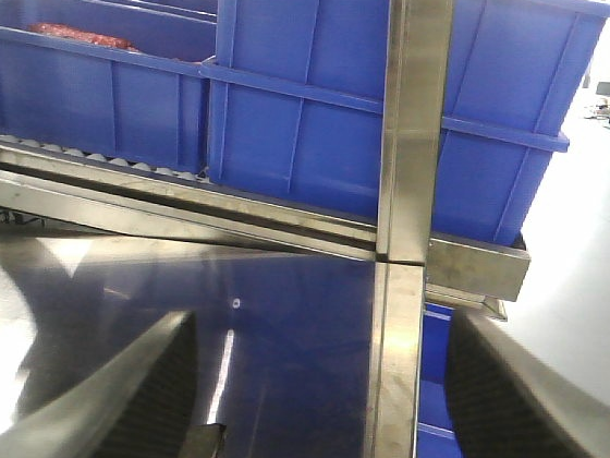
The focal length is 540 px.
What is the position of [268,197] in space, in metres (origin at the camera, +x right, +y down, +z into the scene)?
(-0.052, -0.044, 0.768)

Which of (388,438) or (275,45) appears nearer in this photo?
(388,438)

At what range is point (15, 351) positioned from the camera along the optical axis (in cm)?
52.6

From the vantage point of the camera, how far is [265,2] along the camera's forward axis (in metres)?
0.67

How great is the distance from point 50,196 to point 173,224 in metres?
0.18

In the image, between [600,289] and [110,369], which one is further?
[600,289]

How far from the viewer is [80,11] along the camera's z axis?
3.603 feet

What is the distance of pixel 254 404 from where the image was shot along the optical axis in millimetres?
470

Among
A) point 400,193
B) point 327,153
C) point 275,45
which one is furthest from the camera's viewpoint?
point 327,153

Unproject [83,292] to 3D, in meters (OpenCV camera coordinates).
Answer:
(-0.248, 0.071, 0.617)

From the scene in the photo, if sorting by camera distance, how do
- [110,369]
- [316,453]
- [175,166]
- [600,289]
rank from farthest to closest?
[600,289] → [175,166] → [316,453] → [110,369]

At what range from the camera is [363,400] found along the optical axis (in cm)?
47.2

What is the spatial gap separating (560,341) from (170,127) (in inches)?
64.88

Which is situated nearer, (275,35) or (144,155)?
(275,35)

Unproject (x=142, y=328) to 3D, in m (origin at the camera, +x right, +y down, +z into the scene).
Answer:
(-0.166, 0.102, 0.561)

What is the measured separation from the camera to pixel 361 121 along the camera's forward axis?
2.314ft

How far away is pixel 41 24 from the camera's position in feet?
3.44

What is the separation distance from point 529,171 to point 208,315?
450mm

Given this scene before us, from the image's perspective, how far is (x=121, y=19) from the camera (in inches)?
43.17

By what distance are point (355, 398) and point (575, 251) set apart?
7.510 feet

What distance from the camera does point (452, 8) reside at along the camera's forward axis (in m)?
0.54

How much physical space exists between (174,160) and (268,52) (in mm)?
249

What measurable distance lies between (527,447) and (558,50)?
0.66 m
